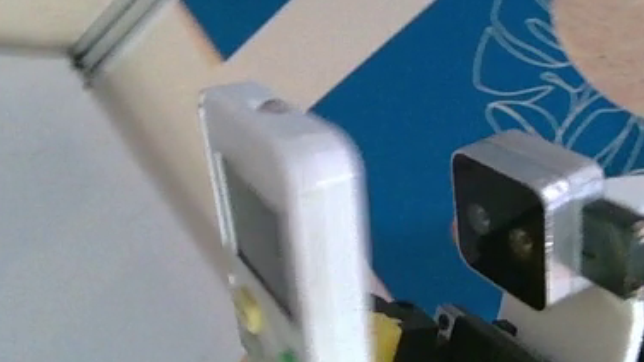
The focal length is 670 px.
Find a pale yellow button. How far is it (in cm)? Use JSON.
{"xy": [246, 303], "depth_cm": 14.7}
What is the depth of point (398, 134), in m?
0.747
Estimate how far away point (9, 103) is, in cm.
65.8
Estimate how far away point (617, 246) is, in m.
0.172
